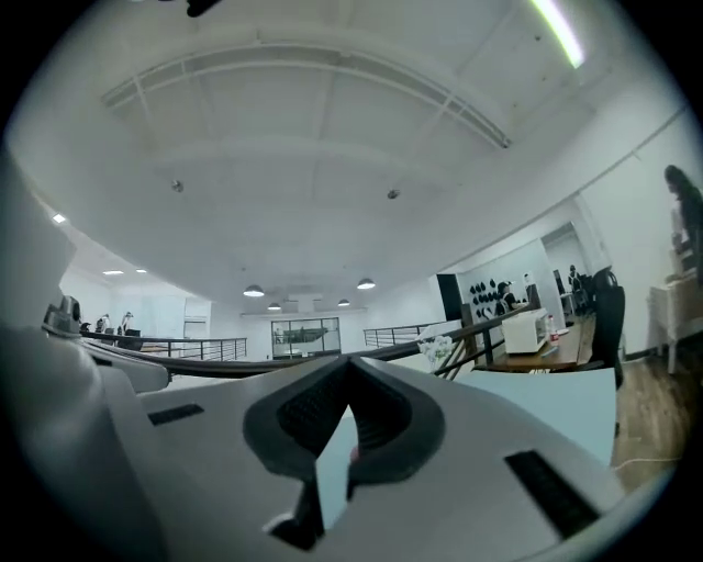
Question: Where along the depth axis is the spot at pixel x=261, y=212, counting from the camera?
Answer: 3.15 m

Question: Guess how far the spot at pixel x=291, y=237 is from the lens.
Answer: 4.09 m

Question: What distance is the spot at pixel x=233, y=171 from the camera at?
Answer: 2.13 m

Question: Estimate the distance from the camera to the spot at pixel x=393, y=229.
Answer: 4.32 m

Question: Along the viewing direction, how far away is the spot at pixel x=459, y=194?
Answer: 2.80 m

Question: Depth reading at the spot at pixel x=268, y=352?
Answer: 6.48 m

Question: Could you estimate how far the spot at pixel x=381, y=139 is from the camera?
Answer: 2.06 m

